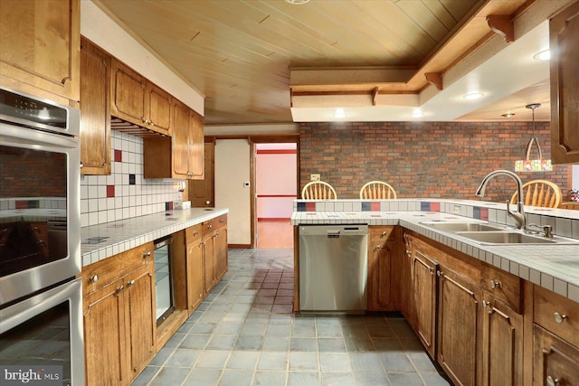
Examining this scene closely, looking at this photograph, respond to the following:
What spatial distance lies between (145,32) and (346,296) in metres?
2.60

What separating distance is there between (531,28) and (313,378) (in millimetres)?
2329

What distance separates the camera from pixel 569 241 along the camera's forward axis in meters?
1.42

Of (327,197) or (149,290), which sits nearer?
(149,290)

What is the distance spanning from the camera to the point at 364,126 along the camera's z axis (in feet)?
17.0

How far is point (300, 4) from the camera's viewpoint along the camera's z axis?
1850mm

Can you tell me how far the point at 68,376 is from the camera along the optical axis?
1.11 metres

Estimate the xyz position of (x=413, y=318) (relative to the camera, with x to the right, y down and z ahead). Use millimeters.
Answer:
(907, 917, 2168)

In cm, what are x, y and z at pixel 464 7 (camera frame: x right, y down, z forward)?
(112, -118, 190)

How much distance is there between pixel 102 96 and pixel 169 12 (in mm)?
699

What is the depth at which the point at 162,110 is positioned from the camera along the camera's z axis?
2.62m

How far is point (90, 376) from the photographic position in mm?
1276

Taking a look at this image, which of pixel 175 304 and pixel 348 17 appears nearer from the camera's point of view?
pixel 348 17

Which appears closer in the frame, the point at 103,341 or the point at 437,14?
the point at 103,341

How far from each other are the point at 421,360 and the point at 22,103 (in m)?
2.38

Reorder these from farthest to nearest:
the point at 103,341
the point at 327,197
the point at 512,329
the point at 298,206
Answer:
the point at 327,197 > the point at 298,206 > the point at 103,341 > the point at 512,329

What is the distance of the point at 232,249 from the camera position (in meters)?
5.43

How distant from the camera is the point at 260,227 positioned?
813 cm

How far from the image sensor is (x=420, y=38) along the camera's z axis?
7.63ft

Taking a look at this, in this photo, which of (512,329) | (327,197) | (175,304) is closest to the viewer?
(512,329)

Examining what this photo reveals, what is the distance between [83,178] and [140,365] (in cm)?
125

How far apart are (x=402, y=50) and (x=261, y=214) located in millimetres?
7474

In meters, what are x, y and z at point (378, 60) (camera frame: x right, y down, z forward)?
(0.83, -1.25, 2.78)
